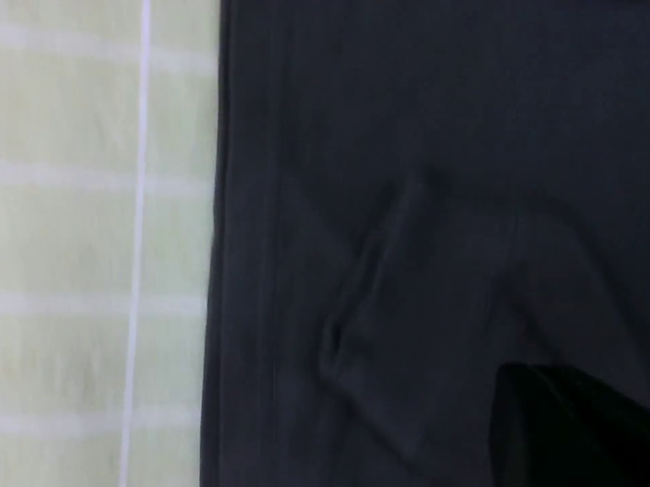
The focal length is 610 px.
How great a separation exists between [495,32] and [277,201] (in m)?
0.106

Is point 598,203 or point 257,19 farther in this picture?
point 598,203

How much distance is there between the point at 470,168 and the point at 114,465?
0.175 metres

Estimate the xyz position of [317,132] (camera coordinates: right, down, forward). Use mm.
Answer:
(-3, -41, 224)

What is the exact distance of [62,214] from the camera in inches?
8.15

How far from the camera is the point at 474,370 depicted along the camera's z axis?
25.5cm

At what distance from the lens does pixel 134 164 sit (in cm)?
21.1

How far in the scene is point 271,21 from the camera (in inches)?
8.46

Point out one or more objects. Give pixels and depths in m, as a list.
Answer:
- sleeve cuff [364, 325]: 0.240 m

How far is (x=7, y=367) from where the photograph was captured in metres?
0.209

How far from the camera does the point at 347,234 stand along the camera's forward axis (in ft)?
0.765

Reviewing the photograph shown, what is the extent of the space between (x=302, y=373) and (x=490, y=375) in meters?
0.081

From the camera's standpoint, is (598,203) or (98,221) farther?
(598,203)

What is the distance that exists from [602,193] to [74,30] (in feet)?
0.696

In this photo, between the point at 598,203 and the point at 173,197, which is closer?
the point at 173,197

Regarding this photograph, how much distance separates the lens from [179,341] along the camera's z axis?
8.82 inches

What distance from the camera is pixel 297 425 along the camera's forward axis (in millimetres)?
238

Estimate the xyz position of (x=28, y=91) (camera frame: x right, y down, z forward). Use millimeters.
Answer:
(-97, -50, 199)
